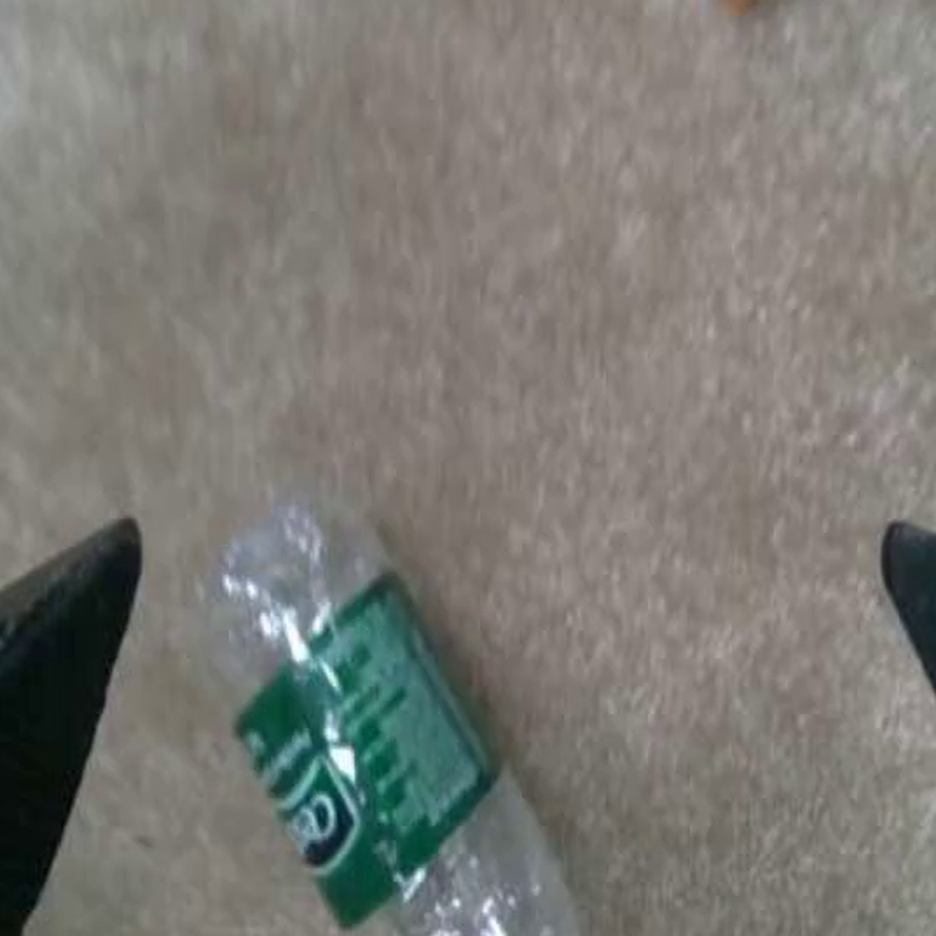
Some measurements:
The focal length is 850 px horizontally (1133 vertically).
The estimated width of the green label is 7 centimetres.
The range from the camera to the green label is 29 centimetres.
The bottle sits 29 centimetres from the camera.
